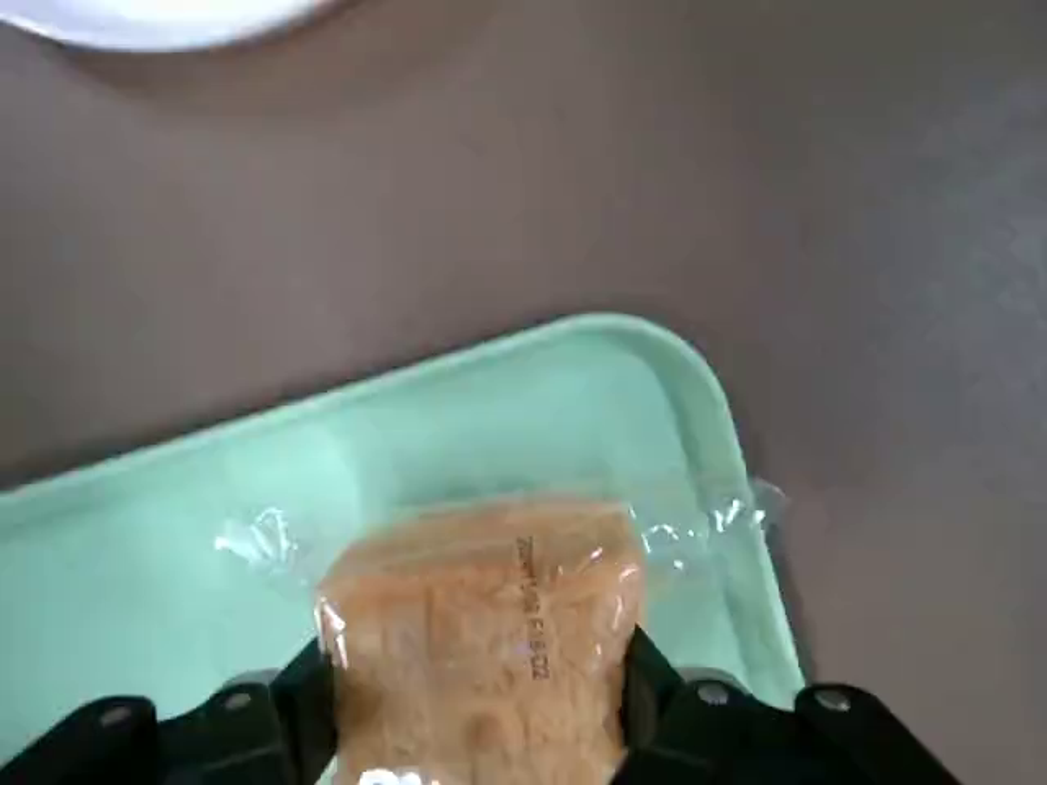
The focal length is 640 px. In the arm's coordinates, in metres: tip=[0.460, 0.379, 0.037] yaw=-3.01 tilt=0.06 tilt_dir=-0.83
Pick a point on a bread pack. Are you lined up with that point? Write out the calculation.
Bread pack: at (478, 625)
Spot straight below the gripper: (491, 617)
Error right in the image ≈ -0.001 m
Error up in the image ≈ 0.007 m
Image right, in the arm's axes = (cos(yaw), sin(yaw)) = (cos(-3.01), sin(-3.01)) = (-0.991, -0.131)
Image up, in the arm's axes = (-sin(yaw), cos(yaw)) = (0.131, -0.991)
Move = error right × image right + error up × image up = -0.001 × (-0.991, -0.131) + 0.007 × (0.131, -0.991) = (0.002, -0.007) m
Goal = tip + move = (0.460, 0.379) + (0.002, -0.007) = (0.462, 0.372) m
Length of the move = √(0.002² + (-0.007)²) = 0.007 m
Lined up (within 0.02 m)? 0.007 < 0.02, so yes
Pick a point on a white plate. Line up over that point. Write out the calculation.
White plate: at (172, 23)
Spot straight below the gripper: (491, 617)
Error right in the image ≈ -0.084 m
Error up in the image ≈ 0.152 m
Image right, in the arm's axes = (cos(yaw), sin(yaw)) = (cos(-3.01), sin(-3.01)) = (-0.991, -0.131)
Image up, in the arm's axes = (-sin(yaw), cos(yaw)) = (0.131, -0.991)
Move = error right × image right + error up × image up = -0.084 × (-0.991, -0.131) + 0.152 × (0.131, -0.991) = (0.103, -0.140) m
Goal = tip + move = (0.460, 0.379) + (0.103, -0.140) = (0.563, 0.239) m
Length of the move = √(0.103² + (-0.140)²) = 0.174 m
Lined up to begin with (within 0.02 m)? 0.174 ≥ 0.02, so no
